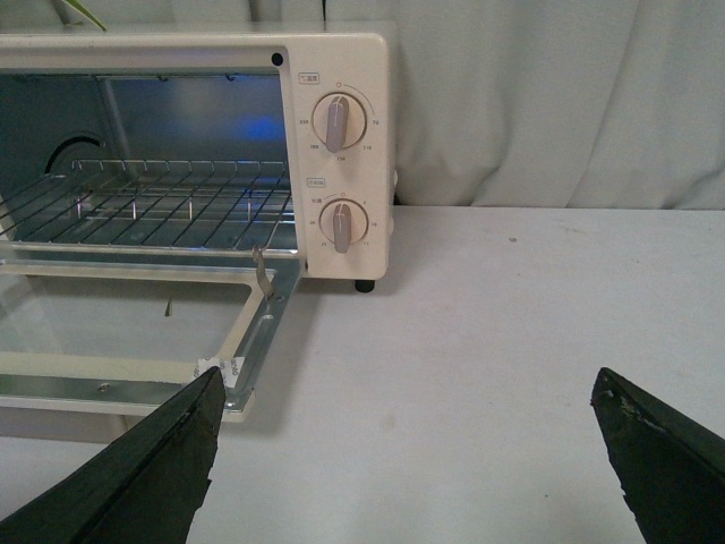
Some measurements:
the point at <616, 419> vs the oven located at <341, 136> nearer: The point at <616, 419>.
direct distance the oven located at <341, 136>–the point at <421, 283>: 17.2 cm.
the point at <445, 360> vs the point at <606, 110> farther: The point at <606, 110>.
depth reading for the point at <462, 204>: 57.5 cm.
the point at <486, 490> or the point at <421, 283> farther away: The point at <421, 283>.
